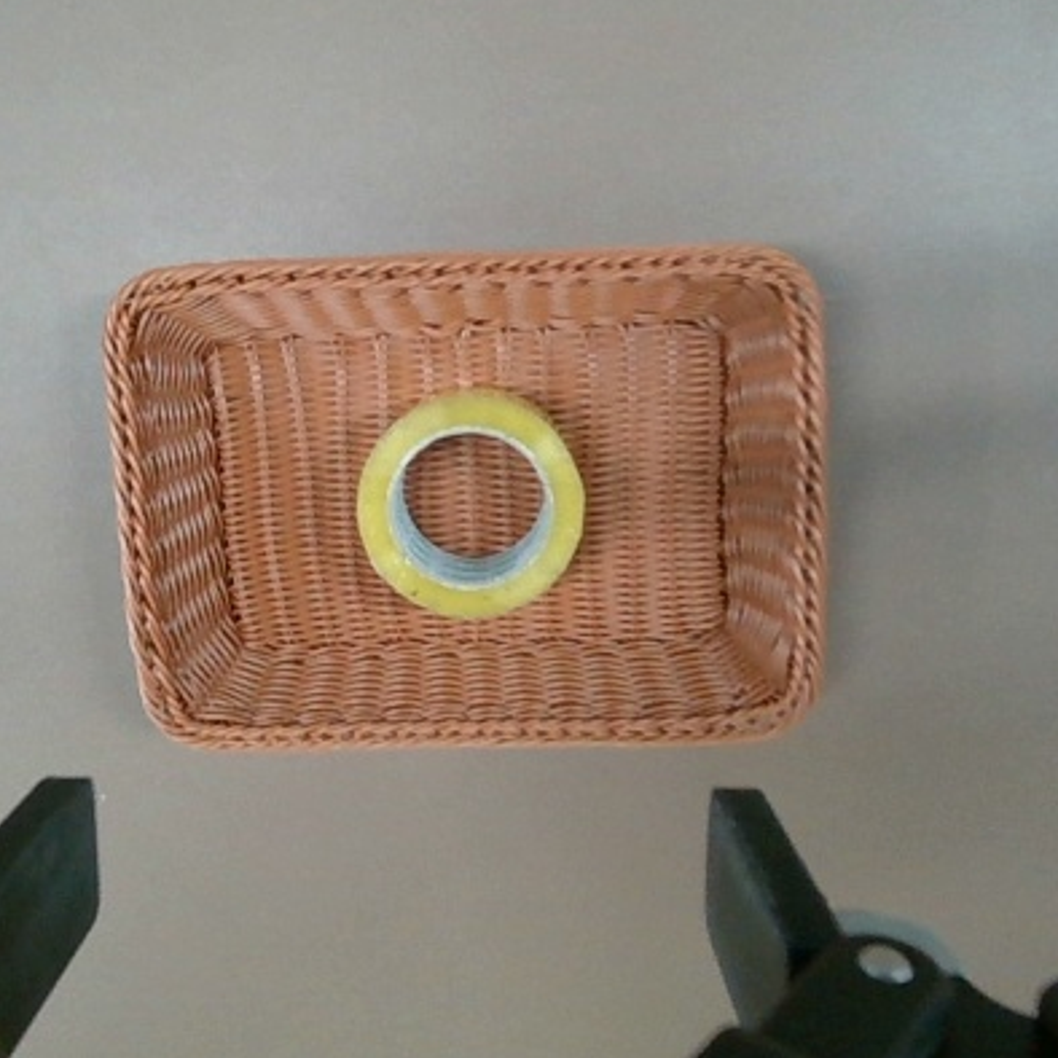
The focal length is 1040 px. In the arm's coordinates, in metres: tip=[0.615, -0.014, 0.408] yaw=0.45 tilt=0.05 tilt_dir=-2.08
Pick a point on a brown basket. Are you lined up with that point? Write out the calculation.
Brown basket: pixel (261, 374)
Where the gripper would land: (481, 479)
Gap right in the image ≈ -0.117 m
Gap up in the image ≈ 0.060 m
Image right, in the arm's axes = (cos(yaw), sin(yaw)) = (cos(0.45), sin(0.45)) = (0.900, 0.435)
Image up, in the arm's axes = (-sin(yaw), cos(yaw)) = (-0.435, 0.900)
Move = gap right × image right + gap up × image up = -0.117 × (0.900, 0.435) + 0.060 × (-0.435, 0.900) = (-0.131, 0.003) m
Target = tip + move = (0.615, -0.014) + (-0.131, 0.003) = (0.484, -0.011) m
Length of the move = √((-0.131)² + 0.003²) = 0.131 m
Lined up (within 0.02 m)? 0.131 ≥ 0.02, so no
